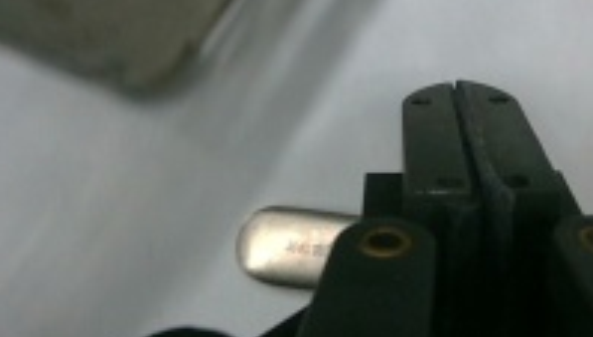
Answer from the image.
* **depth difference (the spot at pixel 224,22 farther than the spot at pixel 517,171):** 4.6cm.
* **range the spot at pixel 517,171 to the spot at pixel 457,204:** 0.8cm.
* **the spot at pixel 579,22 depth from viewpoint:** 10.8cm.
